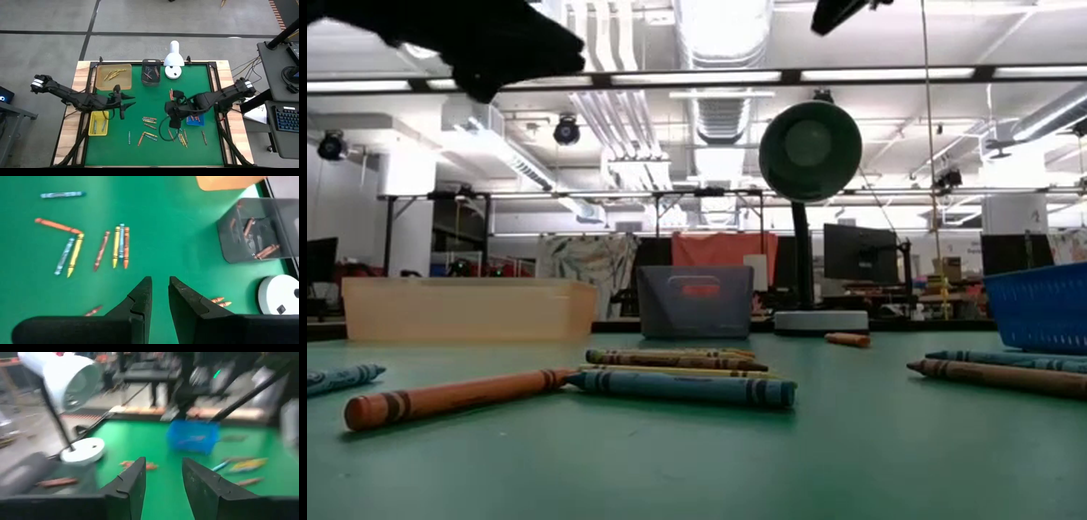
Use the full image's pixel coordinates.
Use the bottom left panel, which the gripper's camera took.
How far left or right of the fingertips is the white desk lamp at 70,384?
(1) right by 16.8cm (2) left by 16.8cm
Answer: (2)
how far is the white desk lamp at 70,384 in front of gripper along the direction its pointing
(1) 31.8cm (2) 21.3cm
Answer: (2)
